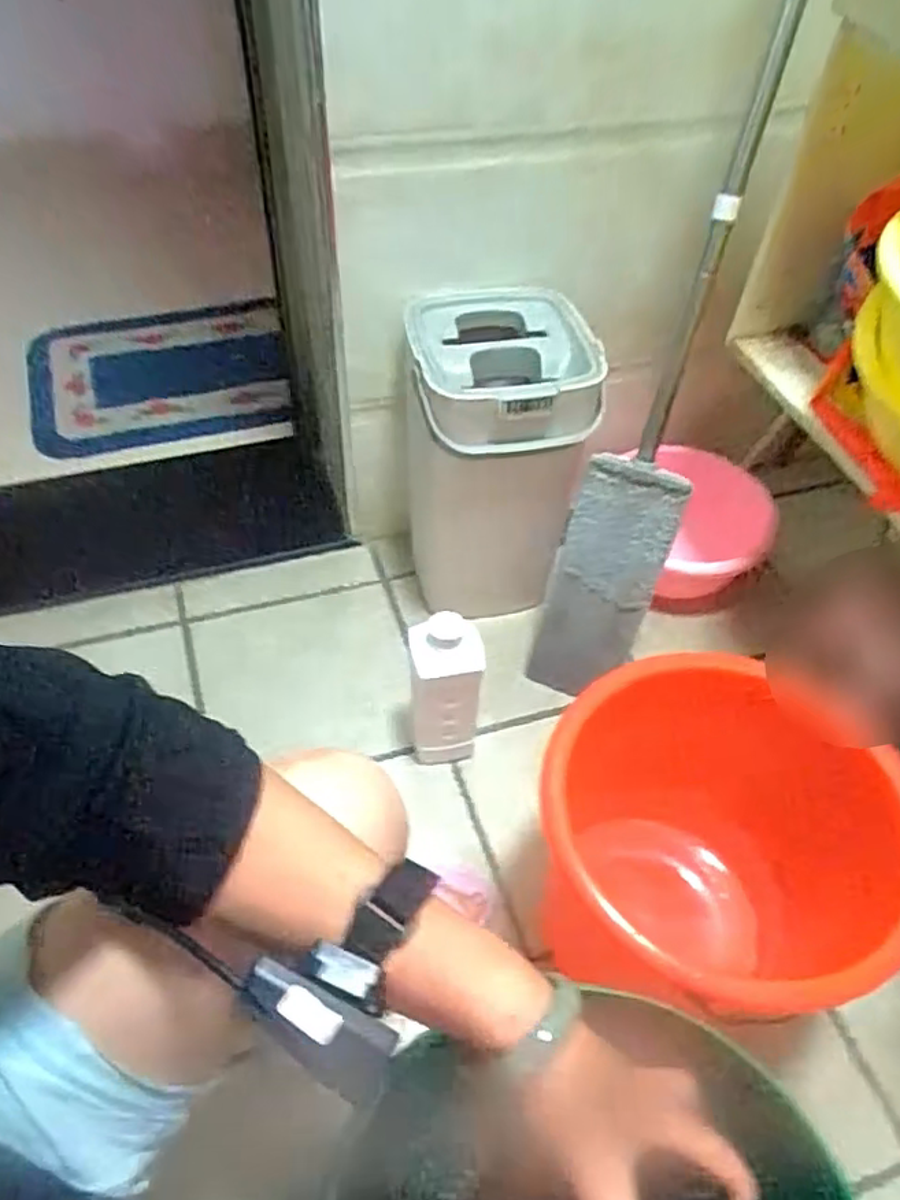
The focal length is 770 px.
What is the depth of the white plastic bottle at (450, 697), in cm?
91.8
